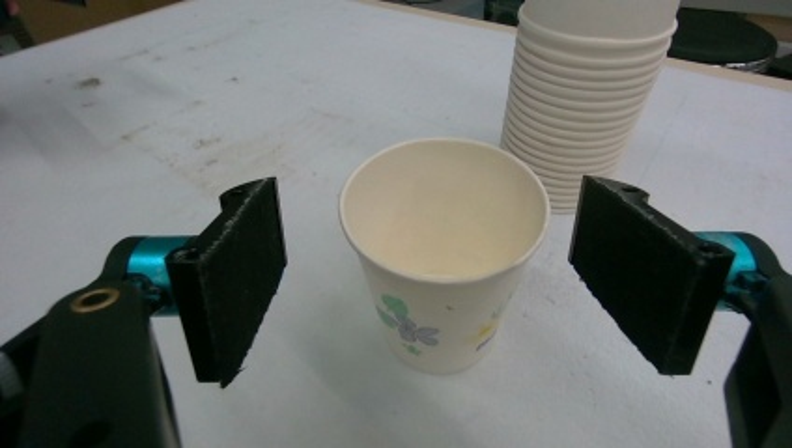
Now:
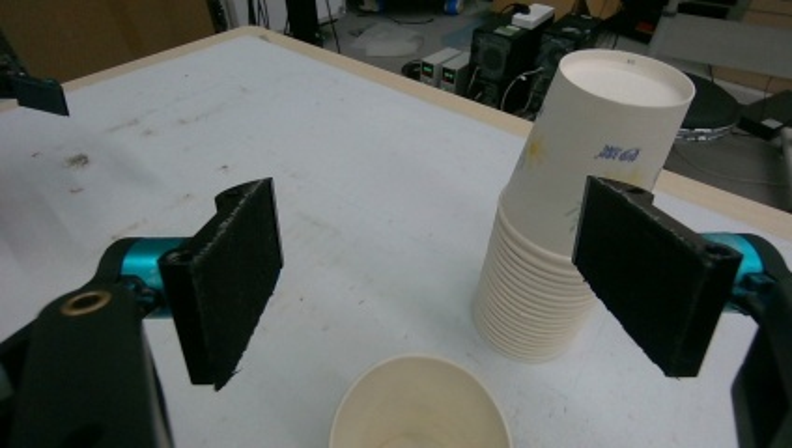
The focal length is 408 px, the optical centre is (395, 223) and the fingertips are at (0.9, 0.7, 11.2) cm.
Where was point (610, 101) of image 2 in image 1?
out of view
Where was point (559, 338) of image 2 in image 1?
[596, 172]
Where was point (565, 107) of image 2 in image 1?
out of view
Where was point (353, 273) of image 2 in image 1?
[368, 151]
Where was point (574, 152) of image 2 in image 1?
out of view
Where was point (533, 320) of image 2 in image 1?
[566, 146]
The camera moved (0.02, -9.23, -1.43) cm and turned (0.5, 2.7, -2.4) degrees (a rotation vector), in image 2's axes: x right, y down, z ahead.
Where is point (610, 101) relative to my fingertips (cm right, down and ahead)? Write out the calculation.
Same point in image 1: out of view, so can't triangulate
Depth by eye ≈ 15.3 cm
Right of the camera = (x - centre x) * depth / focal length = (610 - 395) * 15.3 / 408 = 8.1 cm
Down from the camera = (y - centre y) * depth / focal length = (101 - 223) * 15.3 / 408 = -4.6 cm
Offset = (right, down, depth) - fingertips = (8.1, -4.6, 15.3) - (0.9, 0.7, 11.2) = (7.2, -5.3, 4.1) cm
Between the fingers? no
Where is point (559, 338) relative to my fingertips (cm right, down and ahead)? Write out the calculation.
Same point in image 1: (596, 172)
Lens distortion: small
With the camera's turn undone = (596, 172) rotated by (-0.5, -2.7, 2.4) degrees = (574, 185)
Parallax in y = 185 - 338 = -153 px
Pixels from centre = 185 - 223 = -38 px
Depth = (focal length * move down - pixels from centre * move ahead) / parallax = (408 * (-9.23) - (-38) * (-1.43)) / (-153) = (-3765.84 - 54.34) / (-153) = -3820.18 / (-153) = 25.0 cm
Right of the camera = (x - centre x) * depth / focal length = (559 - 395) * 25.0 / 408 = 10.0 cm
Down from the camera = (y - centre y) * depth / focal length = (338 - 223) * 25.0 / 408 = 7.0 cm
Offset = (right, down, depth) - fingertips = (10.0, 7.0, 25.0) - (0.9, 0.7, 11.2) = (9.1, 6.3, 13.8) cm
Between the fingers? no
